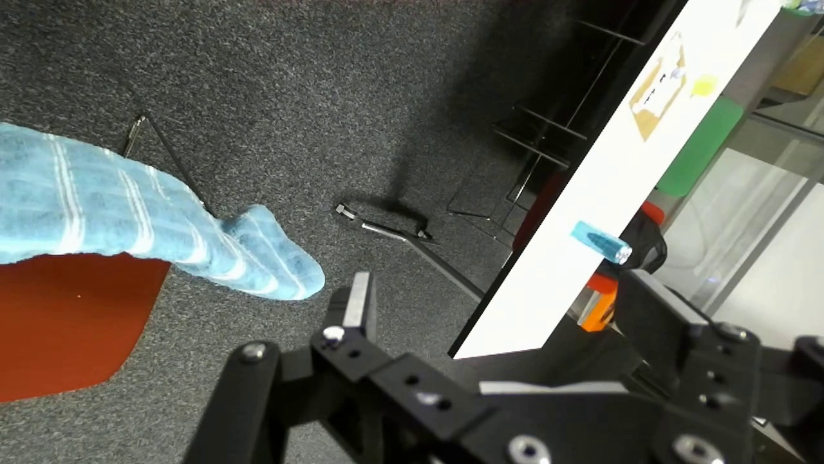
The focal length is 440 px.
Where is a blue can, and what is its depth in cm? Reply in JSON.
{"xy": [595, 240], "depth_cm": 125.3}
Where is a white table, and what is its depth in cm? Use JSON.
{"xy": [528, 303], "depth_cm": 140.4}
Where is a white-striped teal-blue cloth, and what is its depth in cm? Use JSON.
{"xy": [160, 212], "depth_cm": 47.3}
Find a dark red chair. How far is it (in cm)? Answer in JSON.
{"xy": [71, 329], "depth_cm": 75.3}
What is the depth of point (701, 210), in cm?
299.1
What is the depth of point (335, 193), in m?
1.61
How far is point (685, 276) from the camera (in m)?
2.99
